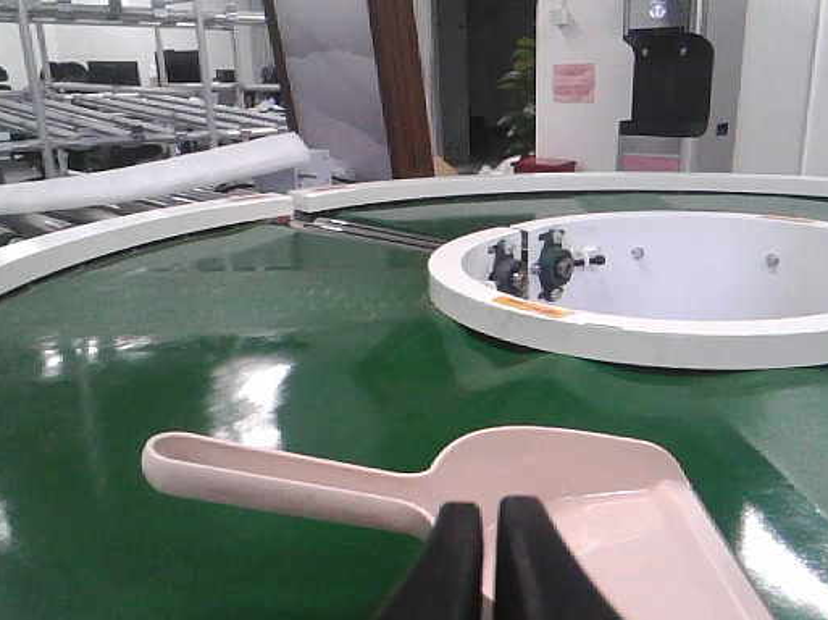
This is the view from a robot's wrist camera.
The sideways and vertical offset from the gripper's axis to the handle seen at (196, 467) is 11.9 cm to the left and 9.7 cm down.
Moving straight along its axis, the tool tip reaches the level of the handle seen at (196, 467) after 19.6 cm.
